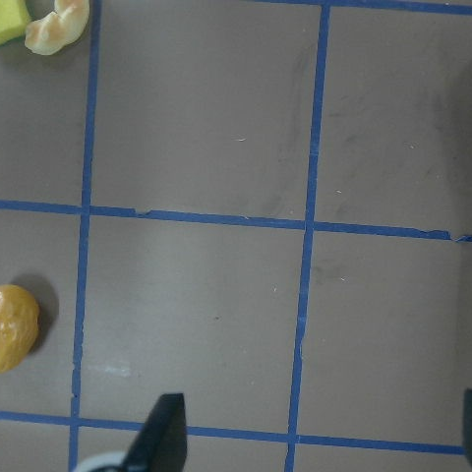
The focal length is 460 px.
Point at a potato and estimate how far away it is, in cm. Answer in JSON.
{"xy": [5, 328], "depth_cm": 46.2}
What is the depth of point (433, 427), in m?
0.51
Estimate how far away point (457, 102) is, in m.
0.49
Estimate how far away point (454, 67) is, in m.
0.48
